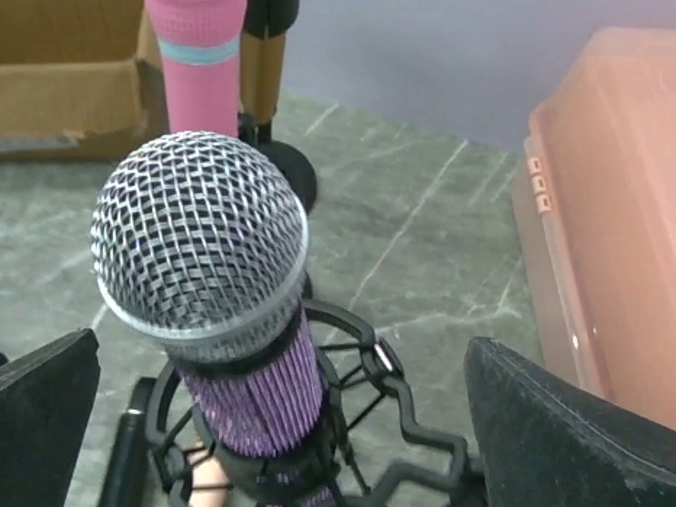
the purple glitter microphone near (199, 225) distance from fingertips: 3.6 centimeters
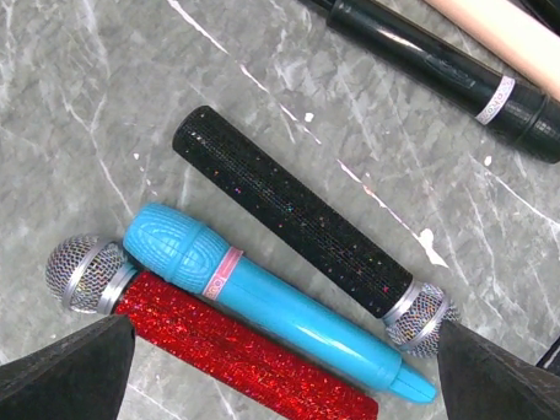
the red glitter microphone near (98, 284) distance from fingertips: 21.6 centimeters
